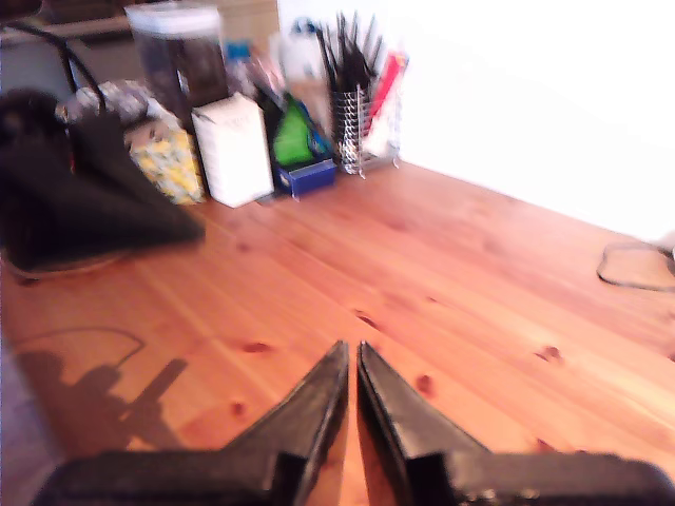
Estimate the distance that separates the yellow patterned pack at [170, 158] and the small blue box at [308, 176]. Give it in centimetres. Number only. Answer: 24.0
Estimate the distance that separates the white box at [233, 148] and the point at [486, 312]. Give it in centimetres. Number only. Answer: 50.1
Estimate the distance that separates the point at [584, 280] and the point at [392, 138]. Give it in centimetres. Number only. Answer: 49.2
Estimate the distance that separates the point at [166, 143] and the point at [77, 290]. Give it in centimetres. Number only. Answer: 29.6
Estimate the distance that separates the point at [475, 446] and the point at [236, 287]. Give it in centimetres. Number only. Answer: 58.7
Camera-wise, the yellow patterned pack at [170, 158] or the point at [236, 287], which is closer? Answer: point at [236, 287]
